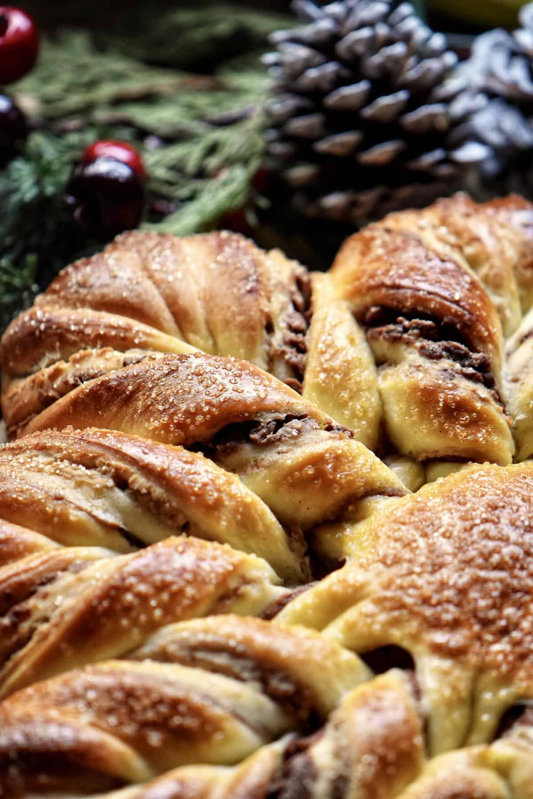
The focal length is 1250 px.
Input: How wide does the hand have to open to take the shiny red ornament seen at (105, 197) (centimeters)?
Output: 2.3 cm
